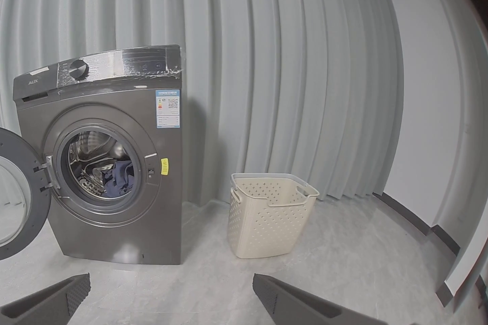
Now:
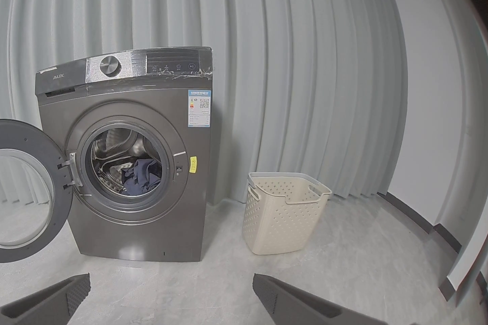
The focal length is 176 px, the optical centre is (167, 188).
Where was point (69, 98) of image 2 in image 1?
[43, 103]
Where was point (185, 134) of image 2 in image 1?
[155, 136]
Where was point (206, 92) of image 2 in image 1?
[174, 91]
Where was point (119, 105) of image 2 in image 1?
[89, 108]
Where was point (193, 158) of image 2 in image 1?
[164, 159]
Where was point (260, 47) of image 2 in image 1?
[245, 45]
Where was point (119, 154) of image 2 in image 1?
[101, 156]
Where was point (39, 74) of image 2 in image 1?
[16, 80]
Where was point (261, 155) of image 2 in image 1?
[248, 155]
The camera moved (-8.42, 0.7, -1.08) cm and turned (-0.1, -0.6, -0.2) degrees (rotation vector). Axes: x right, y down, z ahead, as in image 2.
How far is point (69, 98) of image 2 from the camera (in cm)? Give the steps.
Same point in image 1: (43, 103)
Lens distortion: too large to triangulate
Depth: about 48.5 cm
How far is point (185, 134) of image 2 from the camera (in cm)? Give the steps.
Same point in image 1: (155, 136)
Lens distortion: small
Corrected for the turn = (155, 136) rotated by (0.1, 0.6, 0.2) degrees = (157, 136)
Shift in x = 157 - 185 = -28 px
Pixels from centre = 157 - 167 = -10 px
Depth = (focal length * move right - pixels from centre * move ahead) / shift = (176 * (-8.42) - (-10) * (-1.08)) / (-28) = (-1481.92 - 10.8) / (-28) = -1492.72 / (-28) = 53.3 cm
